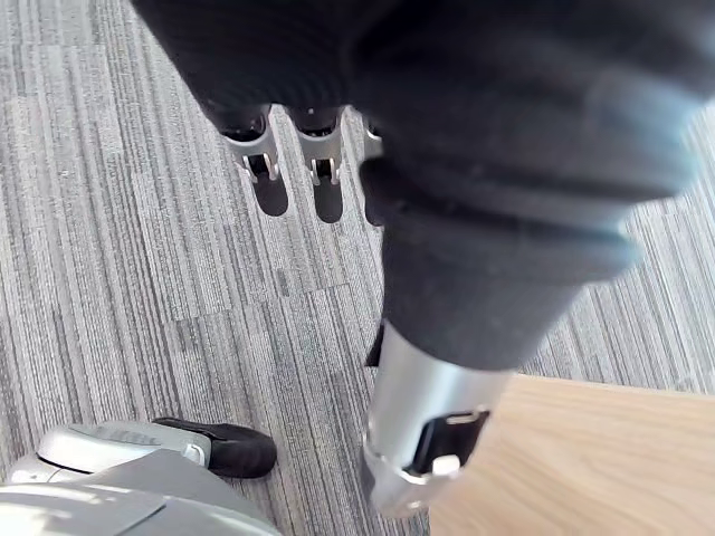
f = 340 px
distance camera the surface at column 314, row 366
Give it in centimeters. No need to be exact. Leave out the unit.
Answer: 57
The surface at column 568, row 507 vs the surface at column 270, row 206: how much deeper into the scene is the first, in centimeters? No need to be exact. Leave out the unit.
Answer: 12
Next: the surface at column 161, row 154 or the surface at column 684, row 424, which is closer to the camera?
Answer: surface at column 684, row 424
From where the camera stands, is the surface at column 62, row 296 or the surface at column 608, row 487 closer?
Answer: surface at column 608, row 487
